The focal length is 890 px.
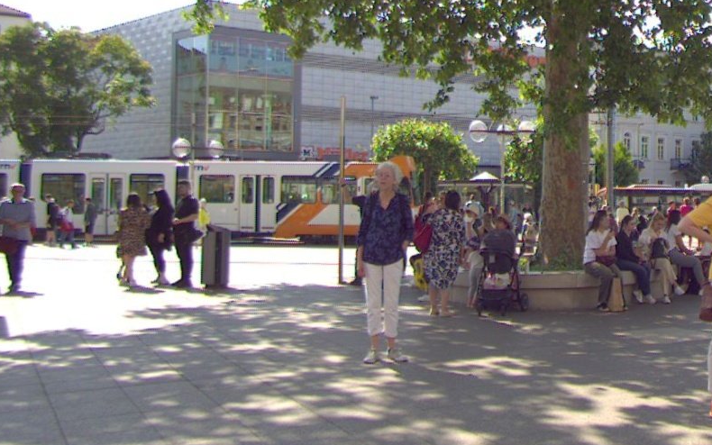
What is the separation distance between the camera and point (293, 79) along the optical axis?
6633cm

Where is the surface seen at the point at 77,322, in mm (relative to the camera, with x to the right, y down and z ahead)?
(-3024, 1069, 11039)

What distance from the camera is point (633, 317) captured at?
10453 mm

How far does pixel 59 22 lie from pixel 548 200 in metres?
53.9

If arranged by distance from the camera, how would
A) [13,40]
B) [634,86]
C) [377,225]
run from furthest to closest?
1. [13,40]
2. [634,86]
3. [377,225]

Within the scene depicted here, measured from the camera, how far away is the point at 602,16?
1159 cm

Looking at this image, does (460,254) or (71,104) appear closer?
(460,254)

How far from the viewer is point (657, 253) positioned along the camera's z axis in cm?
1291

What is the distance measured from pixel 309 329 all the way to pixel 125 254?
6.86 metres

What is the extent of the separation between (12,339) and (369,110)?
60.1 meters

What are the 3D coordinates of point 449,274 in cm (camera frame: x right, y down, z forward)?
(131, 69, 1247)

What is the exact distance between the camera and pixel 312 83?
67.1m

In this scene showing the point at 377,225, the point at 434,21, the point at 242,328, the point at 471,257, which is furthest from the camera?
the point at 434,21

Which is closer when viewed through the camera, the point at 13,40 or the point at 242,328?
the point at 242,328

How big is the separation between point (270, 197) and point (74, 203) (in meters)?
8.60

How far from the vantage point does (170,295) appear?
1359 centimetres

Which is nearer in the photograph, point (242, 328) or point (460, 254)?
point (242, 328)

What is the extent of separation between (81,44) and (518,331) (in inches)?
2446

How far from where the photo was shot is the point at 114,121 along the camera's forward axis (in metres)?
73.9

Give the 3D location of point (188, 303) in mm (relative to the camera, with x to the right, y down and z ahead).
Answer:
(-2121, 1014, 12648)

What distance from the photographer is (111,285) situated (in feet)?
48.8

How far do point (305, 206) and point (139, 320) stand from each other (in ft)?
89.8

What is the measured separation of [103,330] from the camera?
1033 cm
